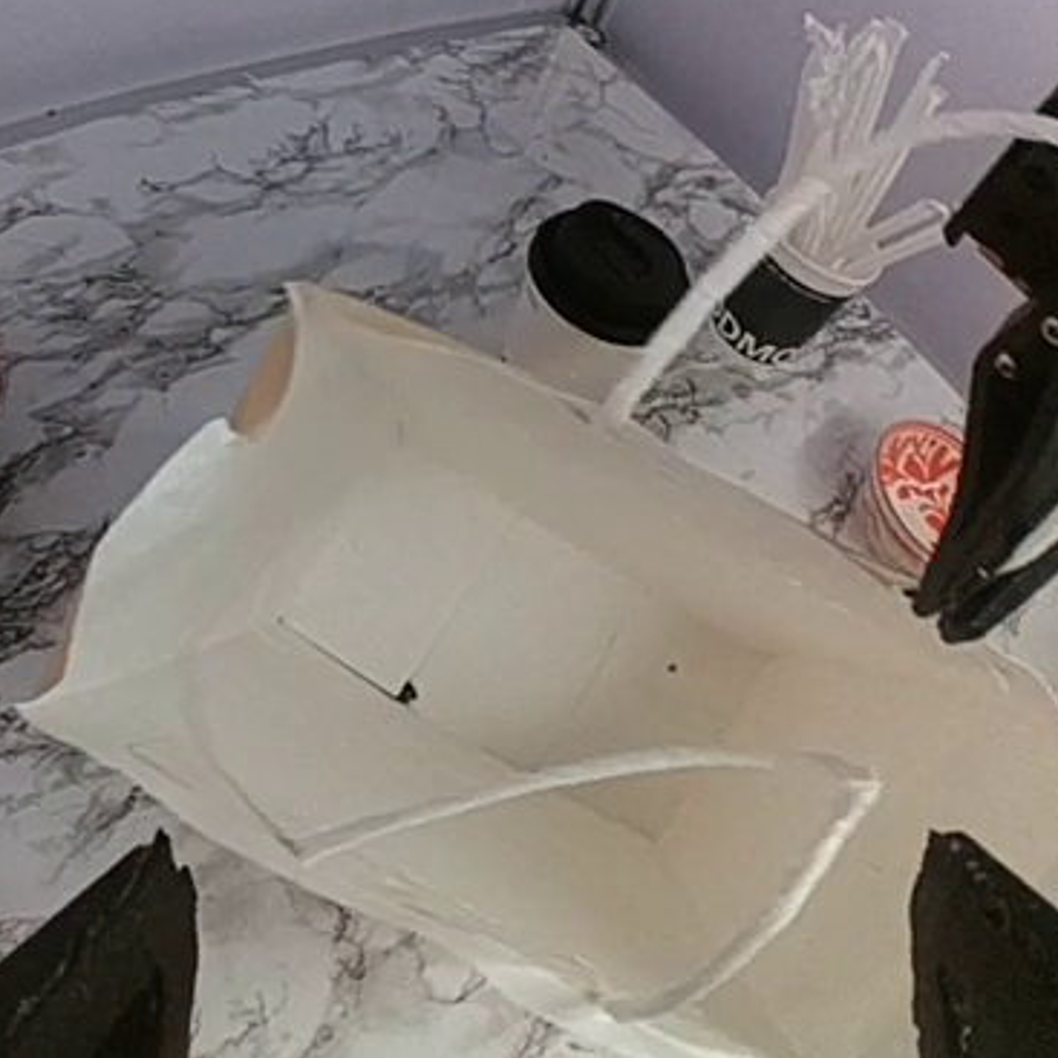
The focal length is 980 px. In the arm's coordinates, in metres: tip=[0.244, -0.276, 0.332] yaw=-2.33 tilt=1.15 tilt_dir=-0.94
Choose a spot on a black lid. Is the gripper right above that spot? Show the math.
Black lid: at (612, 275)
Going straight down, the gripper lands at: (254, 1010)
Error right in the image: about 0.113 m
Error up in the image: about 0.332 m
Image right, in the arm's axes = (cos(yaw), sin(yaw)) = (cos(-2.33), sin(-2.33)) = (-0.688, -0.725)
Image up, in the arm's axes = (-sin(yaw), cos(yaw)) = (0.725, -0.688)
Move = error right * image right + error up * image up = 0.113 * (-0.688, -0.725) + 0.332 * (0.725, -0.688) = (0.163, -0.310) m
Target = tip + move = (0.244, -0.276) + (0.163, -0.310) = (0.407, -0.586) m
Length of the move = sqrt(0.163^2 + (-0.310)^2) = 0.350 m
Lined up (within 0.02 m)? 0.350 >= 0.02, so no
